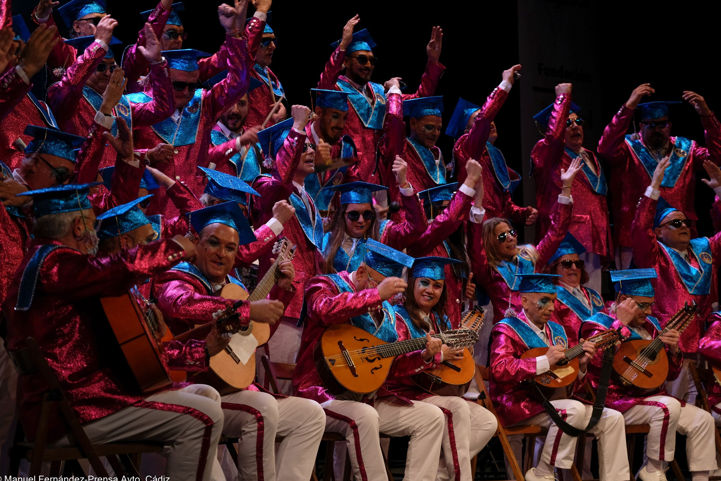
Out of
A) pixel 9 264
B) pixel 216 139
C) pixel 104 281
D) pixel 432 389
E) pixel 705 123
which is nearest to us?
pixel 104 281

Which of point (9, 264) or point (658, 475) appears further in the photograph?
point (658, 475)

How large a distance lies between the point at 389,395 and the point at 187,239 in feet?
10.1

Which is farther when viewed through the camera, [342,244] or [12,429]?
[342,244]

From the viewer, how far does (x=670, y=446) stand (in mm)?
9812

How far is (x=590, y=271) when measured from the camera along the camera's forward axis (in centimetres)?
1289

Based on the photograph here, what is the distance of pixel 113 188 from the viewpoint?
834cm

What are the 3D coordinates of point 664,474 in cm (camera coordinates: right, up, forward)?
(189, -146, 977)

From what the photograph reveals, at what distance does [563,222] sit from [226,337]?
244 inches

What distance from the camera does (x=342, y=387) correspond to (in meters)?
7.86

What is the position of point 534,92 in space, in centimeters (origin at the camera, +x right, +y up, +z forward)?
(170, 145, 1532)

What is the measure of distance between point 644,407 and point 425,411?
2395 mm

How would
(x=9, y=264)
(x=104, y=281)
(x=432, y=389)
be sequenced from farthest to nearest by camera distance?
(x=432, y=389)
(x=9, y=264)
(x=104, y=281)

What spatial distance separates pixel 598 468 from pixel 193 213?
593 centimetres

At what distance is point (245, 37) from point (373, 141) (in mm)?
1769

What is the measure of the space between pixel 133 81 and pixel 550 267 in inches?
137

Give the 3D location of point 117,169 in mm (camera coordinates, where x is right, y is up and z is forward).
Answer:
(-1296, 380, 8344)

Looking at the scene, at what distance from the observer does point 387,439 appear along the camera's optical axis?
9.51 m

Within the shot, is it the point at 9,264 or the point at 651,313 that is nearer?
the point at 9,264

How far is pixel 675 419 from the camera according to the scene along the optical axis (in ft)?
32.5

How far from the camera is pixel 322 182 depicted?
11.3 metres

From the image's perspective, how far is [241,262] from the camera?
8.41m

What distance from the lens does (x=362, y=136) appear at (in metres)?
11.8
